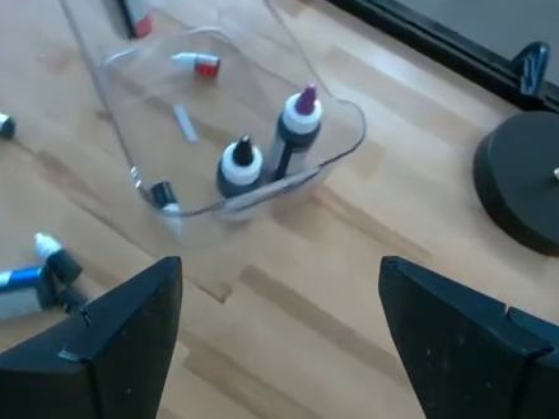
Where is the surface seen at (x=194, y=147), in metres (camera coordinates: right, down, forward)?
(-0.083, -0.060, 0.394)

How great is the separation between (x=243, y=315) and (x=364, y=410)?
12.1cm

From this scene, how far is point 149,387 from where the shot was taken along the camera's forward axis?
8.0cm

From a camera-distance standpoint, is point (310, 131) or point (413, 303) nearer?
point (413, 303)

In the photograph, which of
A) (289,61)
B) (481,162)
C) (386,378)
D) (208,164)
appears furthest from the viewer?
(289,61)

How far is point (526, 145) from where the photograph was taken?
42.2cm

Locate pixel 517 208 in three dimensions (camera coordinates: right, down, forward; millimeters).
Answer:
(219, -1, 394)

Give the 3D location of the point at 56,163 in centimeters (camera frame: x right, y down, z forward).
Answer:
(-20.5, -4.2, 36.6)

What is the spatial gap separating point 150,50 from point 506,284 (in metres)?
0.420

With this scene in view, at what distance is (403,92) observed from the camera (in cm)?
45.9

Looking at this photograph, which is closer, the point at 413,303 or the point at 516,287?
the point at 413,303

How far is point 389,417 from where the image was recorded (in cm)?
33.1

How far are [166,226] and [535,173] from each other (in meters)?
0.353

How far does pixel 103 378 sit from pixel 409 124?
0.432m

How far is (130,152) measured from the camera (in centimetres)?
38.2

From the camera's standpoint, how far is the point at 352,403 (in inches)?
13.00

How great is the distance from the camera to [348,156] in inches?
16.34

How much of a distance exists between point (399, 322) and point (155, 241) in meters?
0.290

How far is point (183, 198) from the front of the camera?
0.373 metres

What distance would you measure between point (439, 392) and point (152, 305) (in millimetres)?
59

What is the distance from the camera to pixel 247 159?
279 millimetres

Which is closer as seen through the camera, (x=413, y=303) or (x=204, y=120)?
(x=413, y=303)

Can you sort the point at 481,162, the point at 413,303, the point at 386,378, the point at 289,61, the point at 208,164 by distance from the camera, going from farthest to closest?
the point at 289,61
the point at 481,162
the point at 208,164
the point at 386,378
the point at 413,303
